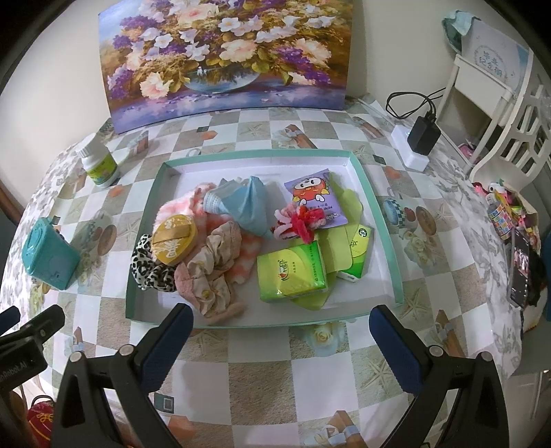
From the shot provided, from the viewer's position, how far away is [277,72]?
1.118 ft

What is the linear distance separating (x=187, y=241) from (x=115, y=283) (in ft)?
0.482

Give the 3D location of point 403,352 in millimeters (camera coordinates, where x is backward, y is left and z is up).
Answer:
(-66, -50, -44)

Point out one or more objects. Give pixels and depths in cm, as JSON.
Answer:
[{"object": "teal tray", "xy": [379, 221], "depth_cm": 23.4}]

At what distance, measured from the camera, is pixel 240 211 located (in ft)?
0.628

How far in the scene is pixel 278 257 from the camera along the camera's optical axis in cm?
19.9

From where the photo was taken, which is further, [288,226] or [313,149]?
[313,149]

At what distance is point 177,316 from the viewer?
0.288 ft

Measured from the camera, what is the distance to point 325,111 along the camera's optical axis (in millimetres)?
404

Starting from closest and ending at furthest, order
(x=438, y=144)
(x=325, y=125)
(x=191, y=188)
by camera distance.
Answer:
(x=191, y=188) < (x=325, y=125) < (x=438, y=144)

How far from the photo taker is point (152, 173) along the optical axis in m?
0.299

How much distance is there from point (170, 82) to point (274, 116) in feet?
0.841

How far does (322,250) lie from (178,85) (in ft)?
1.510

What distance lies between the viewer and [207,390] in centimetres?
16.0

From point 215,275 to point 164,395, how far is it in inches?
5.63

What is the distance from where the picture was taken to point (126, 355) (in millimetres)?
57

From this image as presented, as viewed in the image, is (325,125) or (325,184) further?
(325,125)

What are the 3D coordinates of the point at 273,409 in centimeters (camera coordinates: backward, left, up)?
(-15.4, 0.6, -15.6)
